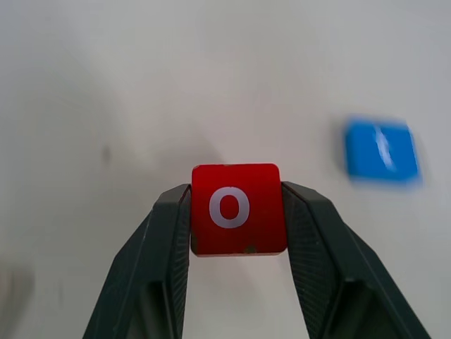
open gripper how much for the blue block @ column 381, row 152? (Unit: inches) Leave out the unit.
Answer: 1.4
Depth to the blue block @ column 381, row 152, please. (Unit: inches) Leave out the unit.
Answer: 5.7
